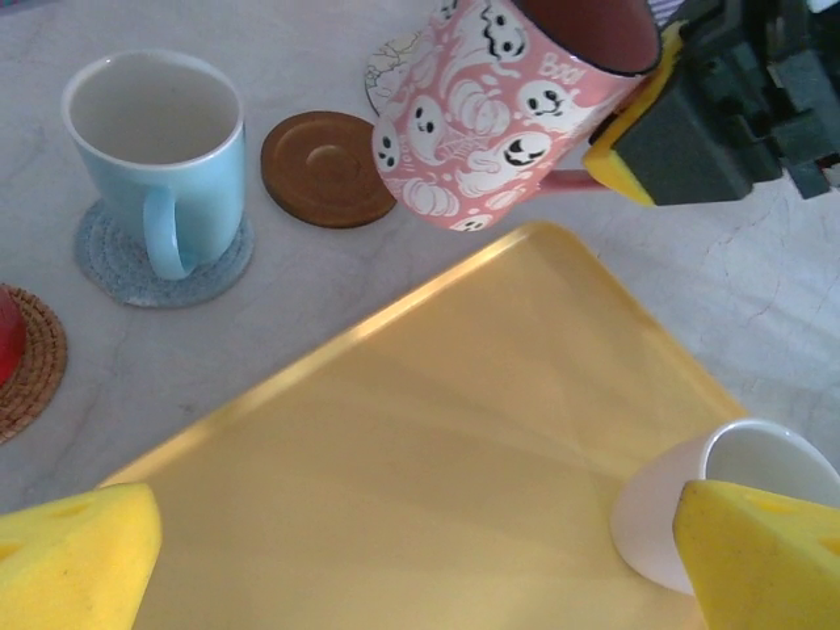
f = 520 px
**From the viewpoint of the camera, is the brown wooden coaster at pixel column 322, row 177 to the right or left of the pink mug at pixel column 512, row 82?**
left

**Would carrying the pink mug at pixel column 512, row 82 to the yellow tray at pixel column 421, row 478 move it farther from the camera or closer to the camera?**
farther

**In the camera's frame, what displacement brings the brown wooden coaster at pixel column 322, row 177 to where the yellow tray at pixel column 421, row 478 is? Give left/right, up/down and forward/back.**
0.073 meters right, 0.199 meters down, 0.082 meters back

